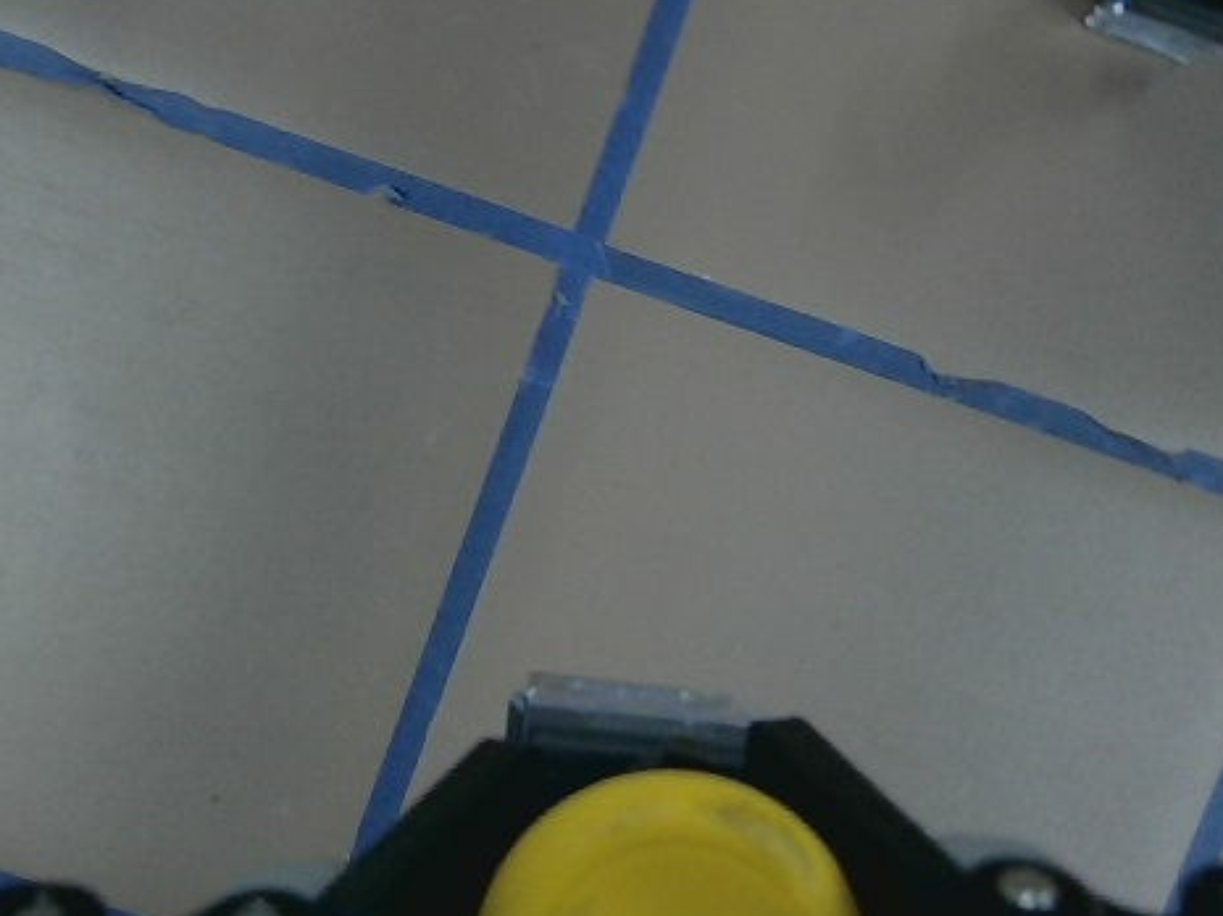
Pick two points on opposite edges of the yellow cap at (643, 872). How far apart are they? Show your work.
Actual size ≈ 3.5 cm
Endpoints: (498, 872), (840, 872)
Apparent size = 840 - 498 = 342 px
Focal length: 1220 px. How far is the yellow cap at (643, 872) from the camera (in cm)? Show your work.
Depth = focal length × actual size / apparent size = 1220 × 3.5 / 342 = 12.5 cm
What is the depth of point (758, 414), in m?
0.362
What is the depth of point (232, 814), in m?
0.374
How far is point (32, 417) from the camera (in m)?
0.364
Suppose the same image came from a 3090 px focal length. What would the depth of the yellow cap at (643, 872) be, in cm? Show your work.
Depth = focal length × actual size / apparent size = 3090 × 3.5 / 342 = 31.6 cm
